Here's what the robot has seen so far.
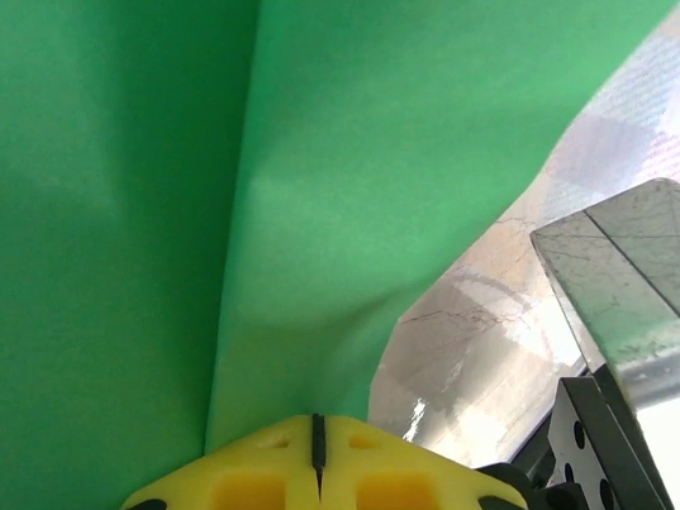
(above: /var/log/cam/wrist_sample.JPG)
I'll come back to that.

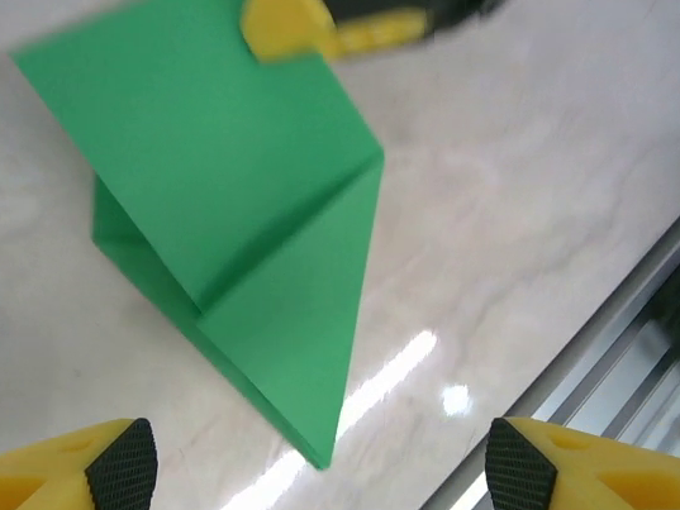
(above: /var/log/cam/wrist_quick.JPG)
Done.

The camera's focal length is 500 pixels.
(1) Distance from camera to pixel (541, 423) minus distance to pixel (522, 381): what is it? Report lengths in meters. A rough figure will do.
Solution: -0.18
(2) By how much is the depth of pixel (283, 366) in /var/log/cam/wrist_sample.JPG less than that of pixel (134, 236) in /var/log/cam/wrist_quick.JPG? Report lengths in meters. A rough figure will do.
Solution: 0.12
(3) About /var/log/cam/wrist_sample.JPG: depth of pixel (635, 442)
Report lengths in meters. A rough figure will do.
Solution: 0.11
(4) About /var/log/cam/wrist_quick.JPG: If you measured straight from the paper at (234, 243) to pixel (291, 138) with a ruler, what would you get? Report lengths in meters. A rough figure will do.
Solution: 0.05
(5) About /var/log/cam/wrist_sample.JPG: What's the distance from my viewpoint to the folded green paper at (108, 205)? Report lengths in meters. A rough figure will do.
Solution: 0.05
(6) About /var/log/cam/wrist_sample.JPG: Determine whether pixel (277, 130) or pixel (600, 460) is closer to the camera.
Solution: pixel (277, 130)
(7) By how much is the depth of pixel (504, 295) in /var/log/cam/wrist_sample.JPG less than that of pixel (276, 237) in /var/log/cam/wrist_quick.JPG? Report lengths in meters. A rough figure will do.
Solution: 0.04
